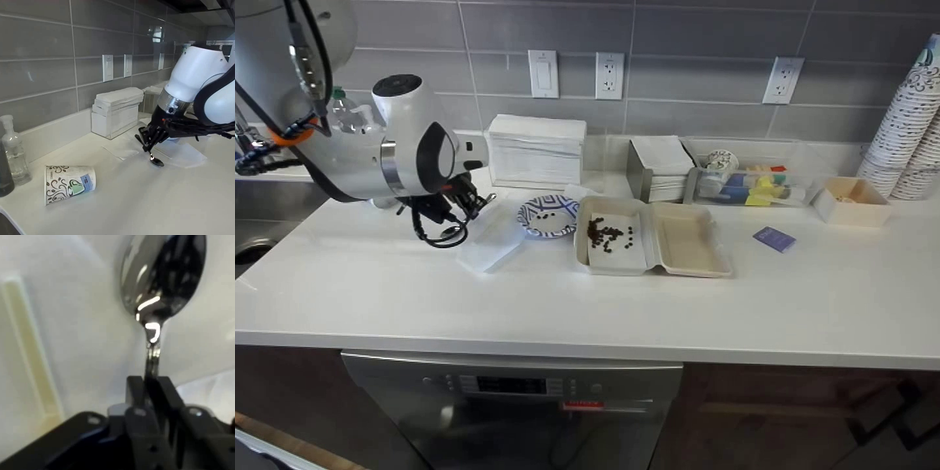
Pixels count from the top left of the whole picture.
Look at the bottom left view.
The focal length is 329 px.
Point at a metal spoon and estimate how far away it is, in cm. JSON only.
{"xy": [163, 262], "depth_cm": 13.5}
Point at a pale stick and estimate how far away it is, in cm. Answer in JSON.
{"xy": [31, 346], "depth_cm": 16.0}
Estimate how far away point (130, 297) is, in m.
0.15
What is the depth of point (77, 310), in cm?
15.2
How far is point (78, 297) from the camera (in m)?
0.15
